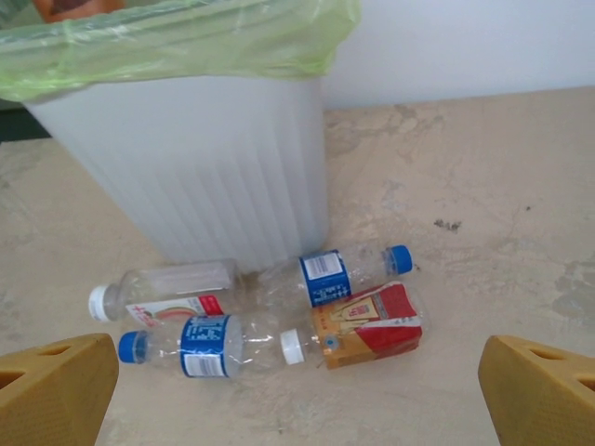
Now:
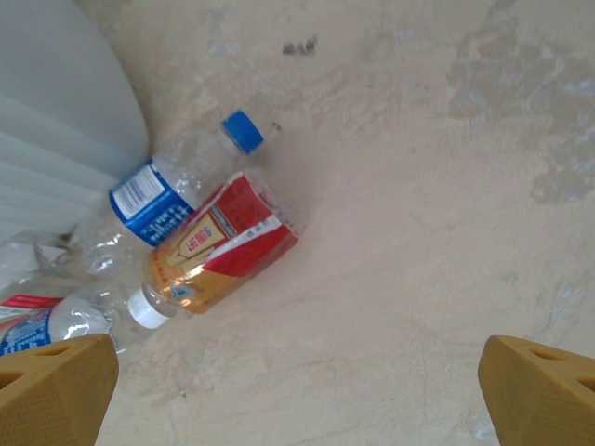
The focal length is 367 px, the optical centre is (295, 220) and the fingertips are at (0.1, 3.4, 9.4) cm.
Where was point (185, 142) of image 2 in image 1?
[363, 249]
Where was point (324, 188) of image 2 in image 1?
[443, 321]
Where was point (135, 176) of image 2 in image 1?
[323, 255]
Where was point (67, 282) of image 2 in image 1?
[234, 306]
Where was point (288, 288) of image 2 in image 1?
[394, 382]
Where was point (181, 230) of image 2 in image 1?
[345, 301]
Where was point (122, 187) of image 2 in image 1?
[312, 258]
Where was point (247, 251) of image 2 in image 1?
[388, 334]
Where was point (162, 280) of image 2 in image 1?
[322, 327]
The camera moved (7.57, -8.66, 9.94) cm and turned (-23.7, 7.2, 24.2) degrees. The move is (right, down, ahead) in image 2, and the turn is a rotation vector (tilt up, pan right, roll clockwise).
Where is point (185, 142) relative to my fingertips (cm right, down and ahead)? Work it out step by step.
Same point in image 1: (363, 249)
Lens distortion: small
Without the rotation = (363, 249) rotated by (23.7, -7.2, -24.2) degrees = (293, 75)
Parallax in x = 293 - 185 = 108 px
Pixels from centre = 293 - 295 = -2 px
Depth = (focal length × move right - pixels from centre × move ahead) / parallax = (367 × 7.57 - (-2) × 9.94) / 108 = (2778.19 - (-19.88)) / 108 = 2798.07 / 108 = 25.9 cm
Right of the camera = (x - centre x) × depth / focal length = (185 - 295) × 25.9 / 367 = -7.8 cm
Down from the camera = (y - centre y) × depth / focal length = (142 - 220) × 25.9 / 367 = -5.5 cm
From the fingertips = (right, down, depth) - fingertips = (-7.8, -5.5, 25.9) - (0.1, 3.4, 9.4) = (-7.9, -8.9, 16.5) cm
Is that point where the fingertips would close? no
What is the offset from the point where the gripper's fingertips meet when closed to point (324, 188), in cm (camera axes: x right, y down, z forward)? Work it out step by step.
Same point in image 1: (443, 321)
Lens distortion: small
Without the rotation = (443, 321) rotated by (23.7, -7.2, -24.2) degrees = (389, 112)
Parallax in y = 112 - 188 = -76 px
Pixels from centre = 112 - 220 = -108 px
Depth = (focal length × move down - pixels from centre × move ahead) / parallax = (367 × (-8.66) - (-108) × 9.94) / (-76) = (-3178.22 - (-1073.52)) / (-76) = -2104.7 / (-76) = 27.7 cm
Right of the camera = (x - centre x) × depth / focal length = (324 - 295) × 27.7 / 367 = 2.2 cm
Down from the camera = (y - centre y) × depth / focal length = (188 - 220) × 27.7 / 367 = -2.4 cm
From the fingertips = (right, down, depth) - fingertips = (2.2, -2.4, 27.7) - (0.1, 3.4, 9.4) = (2.1, -5.8, 18.3) cm
Is that point where the fingertips would close? no
